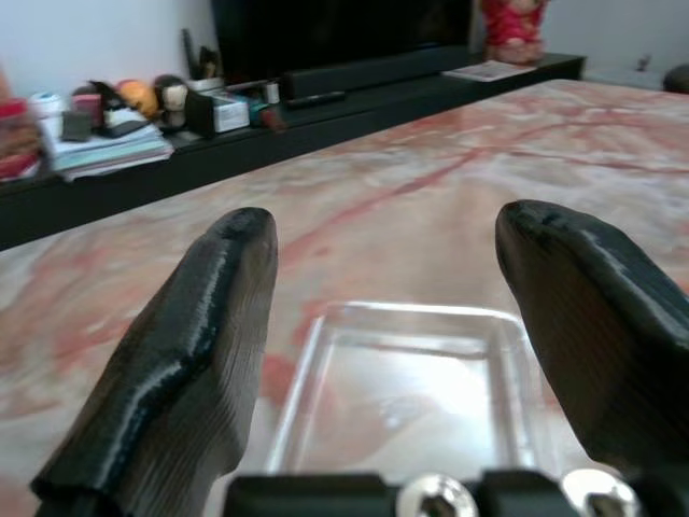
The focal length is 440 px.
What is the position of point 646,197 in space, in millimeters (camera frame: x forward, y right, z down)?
(362, 255, -47)

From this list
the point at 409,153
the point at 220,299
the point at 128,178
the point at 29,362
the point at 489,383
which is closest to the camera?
the point at 220,299

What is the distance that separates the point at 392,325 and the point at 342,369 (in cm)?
4.0

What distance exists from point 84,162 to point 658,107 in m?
0.991

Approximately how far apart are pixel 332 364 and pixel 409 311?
53mm

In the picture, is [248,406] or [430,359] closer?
[248,406]

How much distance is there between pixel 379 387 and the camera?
20.9 cm

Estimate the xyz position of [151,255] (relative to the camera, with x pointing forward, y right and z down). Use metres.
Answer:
(0.332, -0.142, 0.001)

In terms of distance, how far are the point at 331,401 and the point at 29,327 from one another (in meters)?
0.197

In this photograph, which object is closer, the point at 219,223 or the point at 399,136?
the point at 219,223

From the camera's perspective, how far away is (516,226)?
88 mm

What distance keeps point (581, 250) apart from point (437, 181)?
0.357 m

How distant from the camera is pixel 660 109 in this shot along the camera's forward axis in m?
0.570

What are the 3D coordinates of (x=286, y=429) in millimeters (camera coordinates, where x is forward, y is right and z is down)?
(193, -23, 76)

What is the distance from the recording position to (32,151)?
1.037 metres

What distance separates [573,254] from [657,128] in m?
0.570

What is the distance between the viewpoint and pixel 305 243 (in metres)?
0.331

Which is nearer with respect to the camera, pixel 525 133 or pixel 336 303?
pixel 336 303

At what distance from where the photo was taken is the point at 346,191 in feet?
1.342

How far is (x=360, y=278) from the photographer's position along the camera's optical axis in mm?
288

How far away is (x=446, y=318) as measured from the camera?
237 mm

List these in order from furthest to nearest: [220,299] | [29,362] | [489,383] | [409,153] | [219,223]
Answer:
[409,153]
[29,362]
[489,383]
[219,223]
[220,299]

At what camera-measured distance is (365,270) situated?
0.970ft
